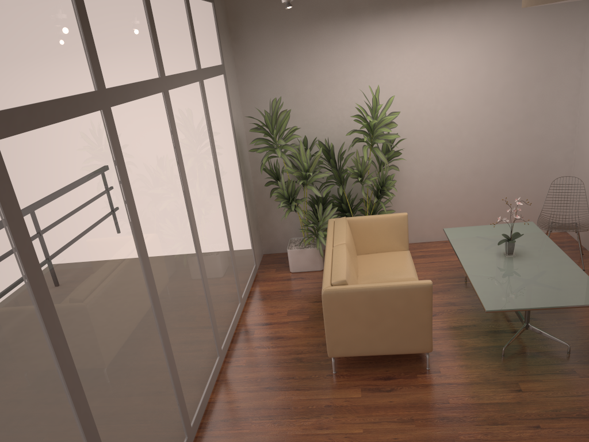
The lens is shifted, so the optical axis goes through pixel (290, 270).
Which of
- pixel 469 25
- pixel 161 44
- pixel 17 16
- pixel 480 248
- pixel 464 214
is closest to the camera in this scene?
pixel 17 16

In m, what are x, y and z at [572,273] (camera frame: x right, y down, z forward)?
(2.37, 0.03, 4.27)

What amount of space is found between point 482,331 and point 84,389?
3.54 metres

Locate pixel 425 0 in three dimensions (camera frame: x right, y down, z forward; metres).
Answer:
(1.49, -2.98, 5.60)

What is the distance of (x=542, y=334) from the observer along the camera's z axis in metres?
4.32

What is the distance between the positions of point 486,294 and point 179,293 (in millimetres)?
2436

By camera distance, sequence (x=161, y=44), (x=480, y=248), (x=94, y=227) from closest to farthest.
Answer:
(x=94, y=227) < (x=161, y=44) < (x=480, y=248)

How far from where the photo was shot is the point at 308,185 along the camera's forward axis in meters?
5.78

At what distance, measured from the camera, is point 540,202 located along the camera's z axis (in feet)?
21.0

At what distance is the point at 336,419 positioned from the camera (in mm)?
3803

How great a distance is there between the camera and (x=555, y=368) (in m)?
4.04

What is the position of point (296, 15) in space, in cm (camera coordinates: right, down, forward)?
(7, -291, 579)

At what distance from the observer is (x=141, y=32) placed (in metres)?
3.33

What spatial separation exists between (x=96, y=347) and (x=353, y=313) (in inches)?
84.3

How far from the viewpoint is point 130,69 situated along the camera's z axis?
3.13 m

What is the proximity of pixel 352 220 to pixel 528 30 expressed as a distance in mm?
2890

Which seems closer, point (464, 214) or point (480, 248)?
point (480, 248)

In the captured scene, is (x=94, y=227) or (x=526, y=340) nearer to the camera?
(x=94, y=227)

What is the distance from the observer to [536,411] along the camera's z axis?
363 centimetres

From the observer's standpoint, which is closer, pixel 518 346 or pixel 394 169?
pixel 518 346

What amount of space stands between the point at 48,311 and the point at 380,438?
7.91 feet

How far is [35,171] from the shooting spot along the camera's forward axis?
6.97 ft

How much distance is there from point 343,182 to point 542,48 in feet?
8.69
